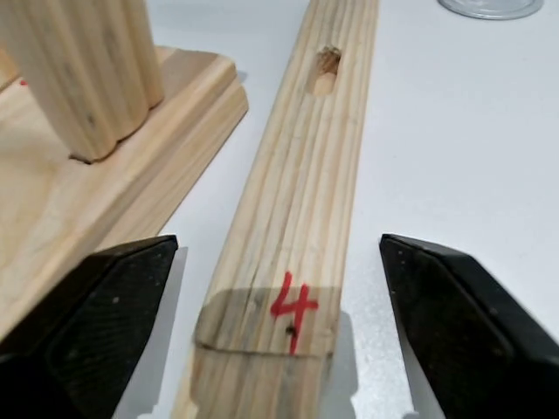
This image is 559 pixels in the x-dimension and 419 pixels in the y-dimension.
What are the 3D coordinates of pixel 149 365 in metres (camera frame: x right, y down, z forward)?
(-0.041, 0.045, 0.084)

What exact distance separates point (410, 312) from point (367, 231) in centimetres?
3.2

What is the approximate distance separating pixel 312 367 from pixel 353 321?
2.3cm

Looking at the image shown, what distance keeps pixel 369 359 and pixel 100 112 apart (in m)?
0.118

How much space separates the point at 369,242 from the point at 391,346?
35 mm

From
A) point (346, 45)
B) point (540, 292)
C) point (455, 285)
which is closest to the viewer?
point (455, 285)

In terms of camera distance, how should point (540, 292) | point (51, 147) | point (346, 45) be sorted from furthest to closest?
1. point (346, 45)
2. point (51, 147)
3. point (540, 292)

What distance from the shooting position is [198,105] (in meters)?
0.113

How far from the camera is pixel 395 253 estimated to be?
85 millimetres

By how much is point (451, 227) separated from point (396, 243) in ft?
0.090

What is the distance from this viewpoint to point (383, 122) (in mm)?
121

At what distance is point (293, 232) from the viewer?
0.090 m

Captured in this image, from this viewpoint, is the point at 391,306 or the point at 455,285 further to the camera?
the point at 391,306

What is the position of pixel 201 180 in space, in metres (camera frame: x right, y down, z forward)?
(-0.036, -0.020, 0.122)

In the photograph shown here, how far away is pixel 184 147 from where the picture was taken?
111mm

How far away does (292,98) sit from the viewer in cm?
12.2

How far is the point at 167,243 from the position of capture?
9.3 cm

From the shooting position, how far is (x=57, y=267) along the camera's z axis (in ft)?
0.262

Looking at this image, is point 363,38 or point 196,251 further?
point 363,38

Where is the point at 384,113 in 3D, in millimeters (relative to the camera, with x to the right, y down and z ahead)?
(49, -52, 124)

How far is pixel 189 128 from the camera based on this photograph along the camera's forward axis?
111mm

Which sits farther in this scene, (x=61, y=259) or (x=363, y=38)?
(x=363, y=38)
